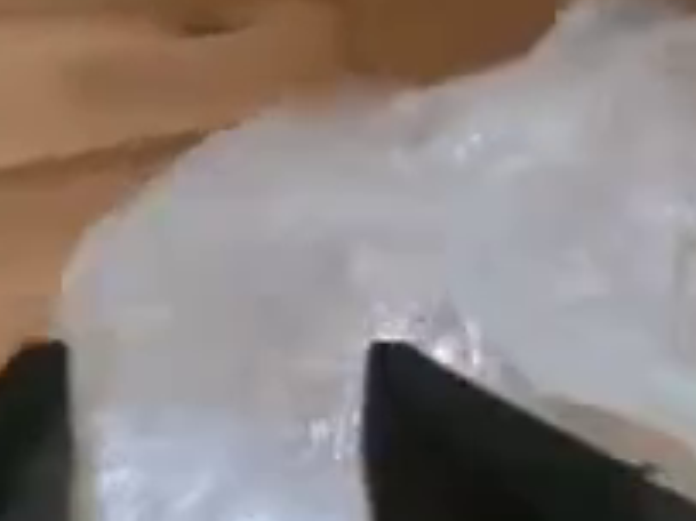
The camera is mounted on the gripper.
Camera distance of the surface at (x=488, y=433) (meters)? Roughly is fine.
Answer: Maybe 0.09 meters.
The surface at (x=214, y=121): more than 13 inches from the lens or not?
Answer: yep
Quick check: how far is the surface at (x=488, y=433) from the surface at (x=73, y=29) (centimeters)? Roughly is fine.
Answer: It's about 38 centimeters.
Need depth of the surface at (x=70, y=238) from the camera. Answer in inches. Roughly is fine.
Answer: That's 15 inches.
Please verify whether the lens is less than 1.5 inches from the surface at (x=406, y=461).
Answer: nope
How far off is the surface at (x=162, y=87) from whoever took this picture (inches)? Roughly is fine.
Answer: It's about 17 inches away.
